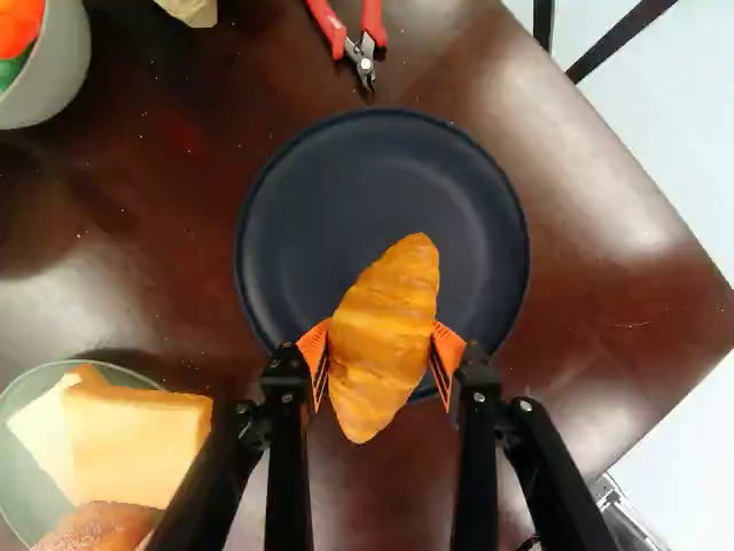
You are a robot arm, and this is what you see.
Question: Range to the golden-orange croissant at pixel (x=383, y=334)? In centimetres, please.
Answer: 15.2 cm

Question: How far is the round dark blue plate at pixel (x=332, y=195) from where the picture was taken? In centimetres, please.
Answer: 24.1 cm

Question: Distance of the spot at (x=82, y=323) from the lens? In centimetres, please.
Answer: 25.7 cm

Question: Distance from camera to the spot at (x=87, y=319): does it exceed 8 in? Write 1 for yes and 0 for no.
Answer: 1

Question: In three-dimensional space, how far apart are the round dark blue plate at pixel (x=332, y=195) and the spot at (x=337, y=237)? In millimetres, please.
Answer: 36 mm

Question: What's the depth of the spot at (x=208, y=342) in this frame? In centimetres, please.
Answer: 26.0 cm

